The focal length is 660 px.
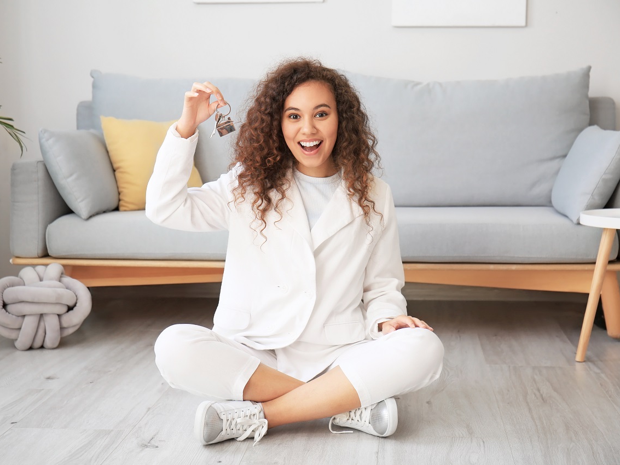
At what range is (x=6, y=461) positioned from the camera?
1.30m

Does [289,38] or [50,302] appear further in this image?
[289,38]

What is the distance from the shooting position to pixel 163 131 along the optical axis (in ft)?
8.20

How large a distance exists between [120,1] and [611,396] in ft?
8.05

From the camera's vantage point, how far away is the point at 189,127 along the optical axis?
1.42 meters

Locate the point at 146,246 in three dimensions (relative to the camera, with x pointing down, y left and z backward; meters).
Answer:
(0.05, 0.55, -2.20)

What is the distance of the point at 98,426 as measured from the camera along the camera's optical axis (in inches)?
58.3

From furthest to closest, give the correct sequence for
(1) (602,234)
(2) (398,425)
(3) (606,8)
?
(3) (606,8), (1) (602,234), (2) (398,425)

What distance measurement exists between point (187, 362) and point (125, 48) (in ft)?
6.42

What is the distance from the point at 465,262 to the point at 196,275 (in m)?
0.93

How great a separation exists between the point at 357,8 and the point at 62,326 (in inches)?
69.5

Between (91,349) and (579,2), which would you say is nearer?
(91,349)

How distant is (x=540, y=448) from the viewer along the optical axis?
54.2 inches

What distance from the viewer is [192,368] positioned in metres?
1.37

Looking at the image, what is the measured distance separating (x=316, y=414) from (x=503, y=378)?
26.6 inches

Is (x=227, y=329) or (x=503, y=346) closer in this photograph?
(x=227, y=329)

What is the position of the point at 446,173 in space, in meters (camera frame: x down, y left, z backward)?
(-0.23, -0.53, -2.56)

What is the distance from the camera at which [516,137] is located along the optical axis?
2.55m

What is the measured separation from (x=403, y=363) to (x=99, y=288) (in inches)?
75.2

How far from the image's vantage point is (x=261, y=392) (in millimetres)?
1420

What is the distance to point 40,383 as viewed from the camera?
1.77 m

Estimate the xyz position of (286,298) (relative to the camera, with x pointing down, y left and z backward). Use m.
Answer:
(0.15, 0.05, -1.51)

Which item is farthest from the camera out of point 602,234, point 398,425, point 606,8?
point 606,8
